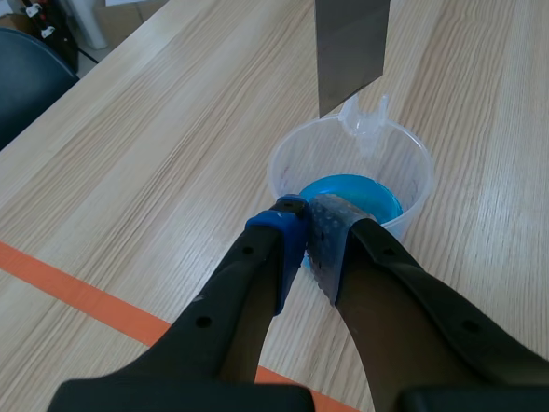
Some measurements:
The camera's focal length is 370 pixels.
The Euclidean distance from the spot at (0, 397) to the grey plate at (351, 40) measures 12.2 inches.
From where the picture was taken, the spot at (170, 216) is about 12.6 inches away.
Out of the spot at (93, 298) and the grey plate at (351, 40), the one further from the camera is the spot at (93, 298).
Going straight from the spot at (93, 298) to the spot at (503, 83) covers 16.7 inches.
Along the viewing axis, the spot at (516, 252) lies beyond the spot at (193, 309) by 7.3 inches.
